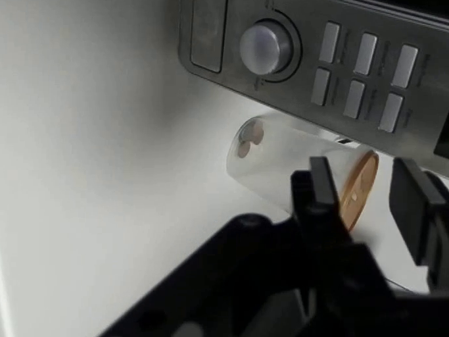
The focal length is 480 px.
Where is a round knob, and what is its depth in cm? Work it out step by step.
Location: (264, 39)
Opposite edges: (240, 56), (291, 39)
Apparent size = √((291 − 240)² + (56 − 39)²) = 54 px
Real size ≈ 3.1 cm
Depth = focal length × real size / apparent size = 480 × 3.1 / 54 = 27.6 cm
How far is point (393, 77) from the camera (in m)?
0.24
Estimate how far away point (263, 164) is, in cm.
52.8
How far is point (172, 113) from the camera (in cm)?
35.8
